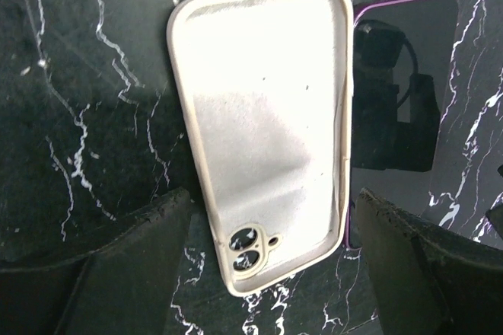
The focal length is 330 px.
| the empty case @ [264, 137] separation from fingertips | 1 inch |
